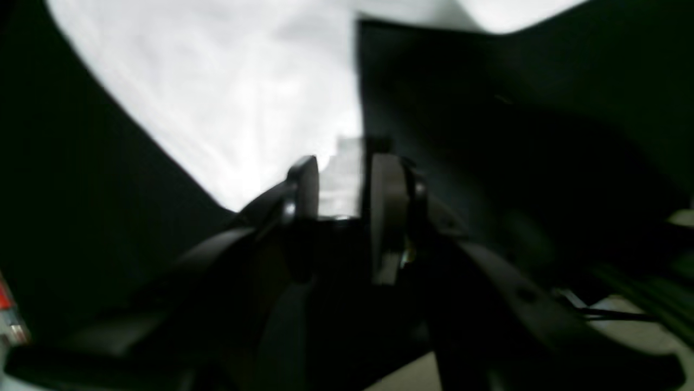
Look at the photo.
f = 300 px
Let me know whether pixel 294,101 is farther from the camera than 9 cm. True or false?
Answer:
true
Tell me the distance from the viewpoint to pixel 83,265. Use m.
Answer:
0.28 m
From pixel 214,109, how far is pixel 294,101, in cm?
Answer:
7 cm
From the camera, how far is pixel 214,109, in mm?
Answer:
222 mm
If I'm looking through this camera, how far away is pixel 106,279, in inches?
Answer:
11 in
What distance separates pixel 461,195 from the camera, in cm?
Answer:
18 cm
